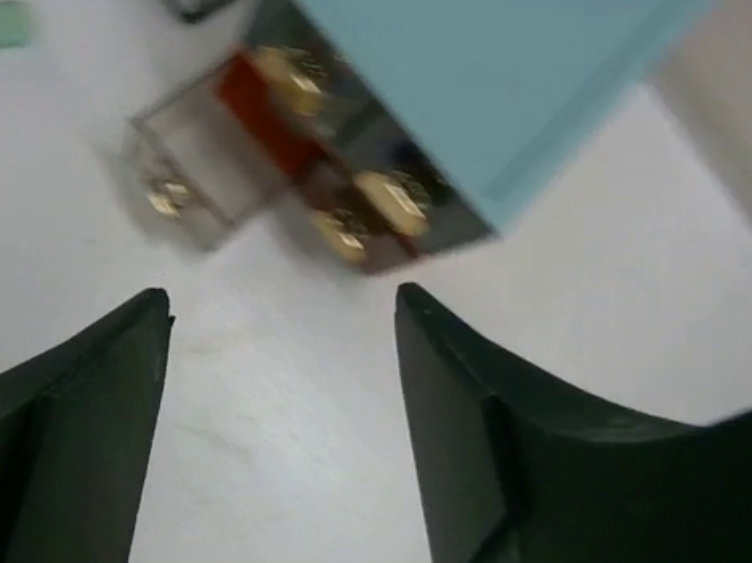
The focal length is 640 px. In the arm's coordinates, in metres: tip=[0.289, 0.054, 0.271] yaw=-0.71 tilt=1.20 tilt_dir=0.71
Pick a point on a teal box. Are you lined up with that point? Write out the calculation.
Teal box: at (485, 10)
Where the gripper would land, going straight down: (150, 368)
Error right in the image ≈ 0.136 m
Error up in the image ≈ 0.170 m
Image right, in the arm's axes = (cos(yaw), sin(yaw)) = (cos(-0.71), sin(-0.71)) = (0.758, -0.652)
Image up, in the arm's axes = (-sin(yaw), cos(yaw)) = (0.652, 0.758)
Move = error right · image right + error up · image up = 0.136 · (0.758, -0.652) + 0.170 · (0.652, 0.758) = (0.214, 0.040) m
Goal = tip + move = (0.289, 0.054) + (0.214, 0.040) = (0.503, 0.094) m
Distance to move = √(0.214² + 0.040²) = 0.218 m
Lined up (within 0.02 m)? 0.218 ≥ 0.02, so no
